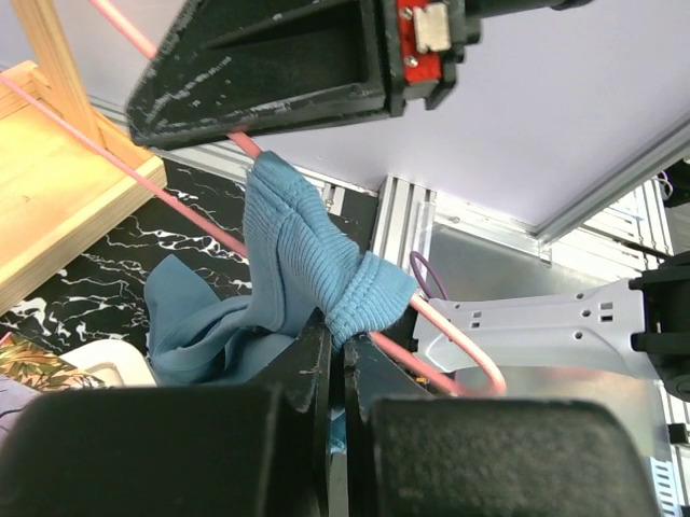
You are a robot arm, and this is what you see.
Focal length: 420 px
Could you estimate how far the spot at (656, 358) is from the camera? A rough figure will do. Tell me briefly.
276 mm, roughly.
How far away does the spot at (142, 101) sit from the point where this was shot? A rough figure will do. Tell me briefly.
Maybe 123 mm.
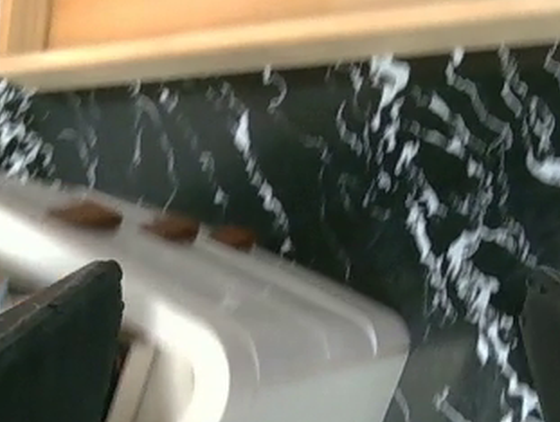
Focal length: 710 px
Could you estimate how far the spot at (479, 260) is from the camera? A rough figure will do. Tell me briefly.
476 mm, roughly.
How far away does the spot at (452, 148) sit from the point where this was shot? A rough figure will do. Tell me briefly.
Maybe 493 mm.
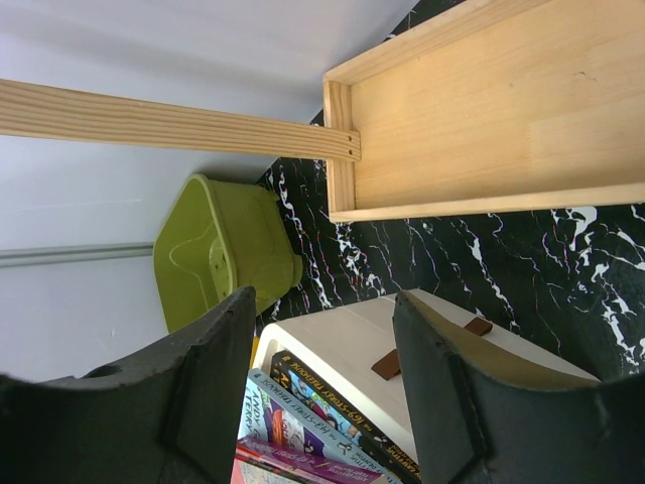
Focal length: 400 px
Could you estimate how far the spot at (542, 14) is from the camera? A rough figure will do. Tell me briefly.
426 mm, roughly.
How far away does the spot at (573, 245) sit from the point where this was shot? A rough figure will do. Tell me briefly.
Maybe 422 mm.
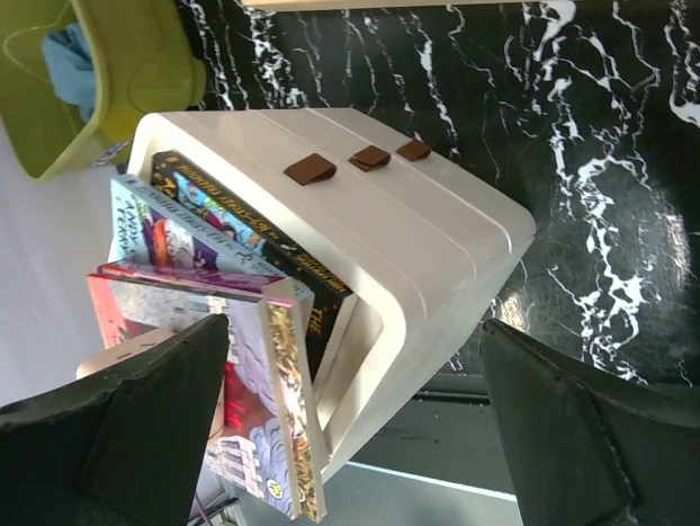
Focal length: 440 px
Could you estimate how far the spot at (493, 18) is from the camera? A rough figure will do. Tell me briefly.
407 mm, roughly.
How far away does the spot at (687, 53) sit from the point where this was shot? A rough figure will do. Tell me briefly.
Maybe 332 mm.
